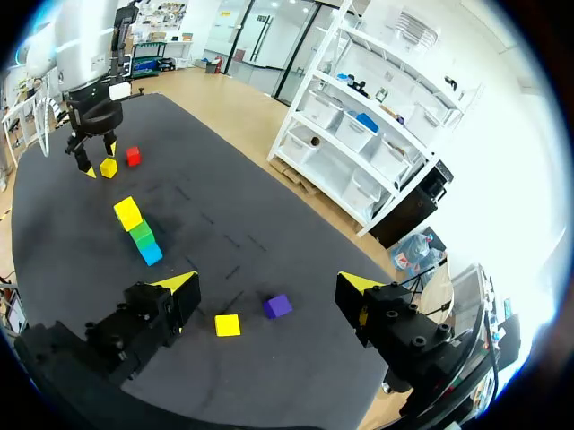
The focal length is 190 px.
depth from camera for point (230, 51)
(Unit: meters) 2.68 m
Estimate depth: point (314, 237). (Unit: meters) 0.41 m
What's nearer the camera in this picture, point (239, 102) or point (428, 179)? point (428, 179)
does point (335, 88) sit closer to the lens than point (139, 159) does
Yes or no? no
How far away does point (261, 162) sit from the point where this was shot? (Unit: meters) 1.70 m
